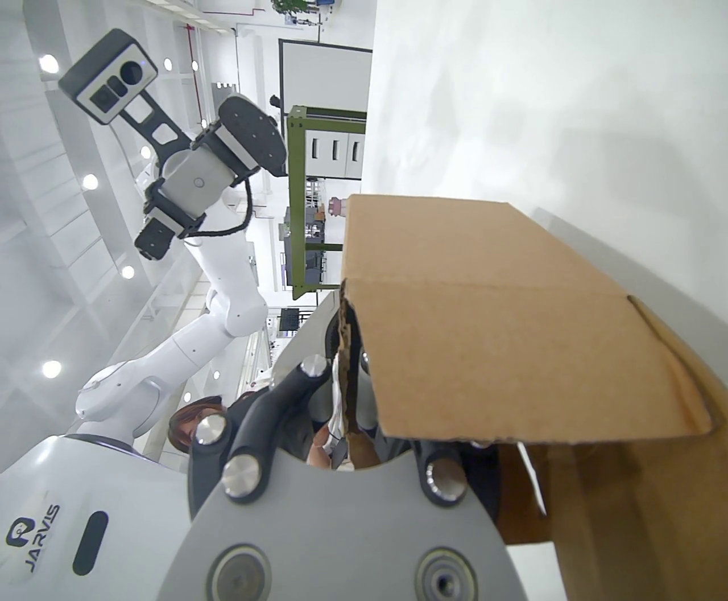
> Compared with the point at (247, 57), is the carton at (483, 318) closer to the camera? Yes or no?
Yes.
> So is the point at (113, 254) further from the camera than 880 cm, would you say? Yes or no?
No.
